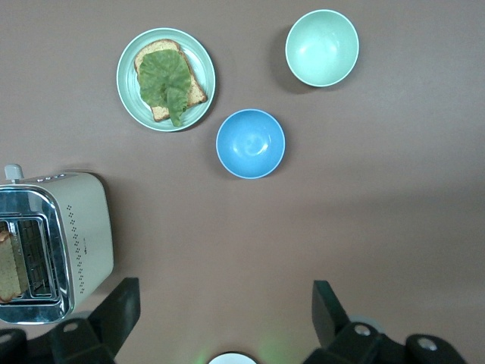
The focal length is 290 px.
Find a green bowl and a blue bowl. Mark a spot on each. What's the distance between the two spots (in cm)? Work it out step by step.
Green bowl: at (322, 41), depth ≈ 57.3 cm
Blue bowl: at (250, 140), depth ≈ 61.0 cm
Gap across the image ≈ 23.7 cm
Depth gap = 61.0 - 57.3 = 3.7 cm
Straight-line distance = √(gap across the image² + depth gap²) = √(23.7² + 3.7²) = 24.0 cm
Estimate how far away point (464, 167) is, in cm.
62.3
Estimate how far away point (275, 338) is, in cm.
70.4
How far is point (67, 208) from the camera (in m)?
0.506
